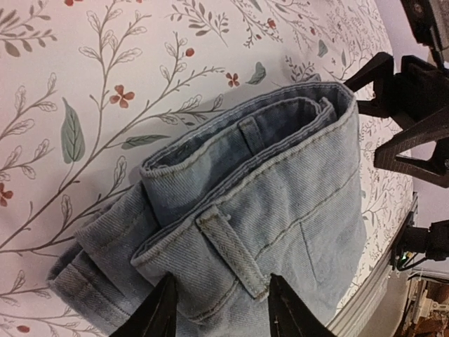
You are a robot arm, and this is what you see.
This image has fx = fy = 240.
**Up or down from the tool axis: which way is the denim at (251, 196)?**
It's up in the gripper's frame.

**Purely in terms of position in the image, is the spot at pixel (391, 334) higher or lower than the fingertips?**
The spot at pixel (391, 334) is lower in the image.

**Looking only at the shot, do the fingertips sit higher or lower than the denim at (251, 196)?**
The fingertips are lower in the shot.

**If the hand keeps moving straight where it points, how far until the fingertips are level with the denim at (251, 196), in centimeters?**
3.4 cm from the fingertips.

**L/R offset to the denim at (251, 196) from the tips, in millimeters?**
Should be 14 mm right.

